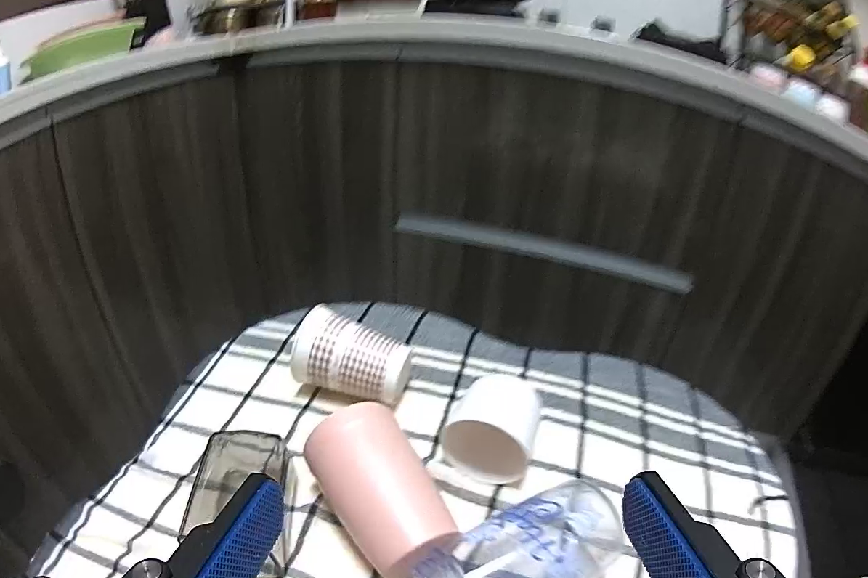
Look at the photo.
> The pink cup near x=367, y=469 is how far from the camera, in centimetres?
Its depth is about 26.6 centimetres.
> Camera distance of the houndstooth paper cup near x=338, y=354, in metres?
0.365 metres or so.
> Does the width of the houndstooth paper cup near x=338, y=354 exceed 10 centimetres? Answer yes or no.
No
